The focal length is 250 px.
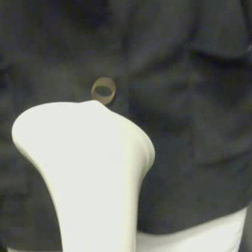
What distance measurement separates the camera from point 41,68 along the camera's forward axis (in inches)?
8.57

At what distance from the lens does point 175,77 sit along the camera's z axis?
0.784ft

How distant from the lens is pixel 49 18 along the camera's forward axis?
0.687ft

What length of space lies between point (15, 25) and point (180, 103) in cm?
17.9

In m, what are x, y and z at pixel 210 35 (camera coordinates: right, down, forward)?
(0.089, -0.111, 0.239)

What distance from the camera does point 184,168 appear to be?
0.263 metres

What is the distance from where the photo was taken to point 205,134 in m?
0.259

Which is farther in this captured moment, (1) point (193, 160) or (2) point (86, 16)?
(1) point (193, 160)

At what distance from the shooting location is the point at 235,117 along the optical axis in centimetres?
26.9

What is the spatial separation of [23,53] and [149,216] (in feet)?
0.743

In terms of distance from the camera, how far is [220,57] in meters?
0.246

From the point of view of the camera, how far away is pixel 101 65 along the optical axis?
225 mm

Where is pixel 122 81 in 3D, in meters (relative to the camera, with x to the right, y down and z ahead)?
(-0.003, -0.047, 0.229)

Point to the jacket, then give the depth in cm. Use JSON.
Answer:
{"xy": [98, 62], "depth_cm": 22.4}

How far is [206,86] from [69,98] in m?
0.137

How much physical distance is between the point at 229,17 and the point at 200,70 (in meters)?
0.086
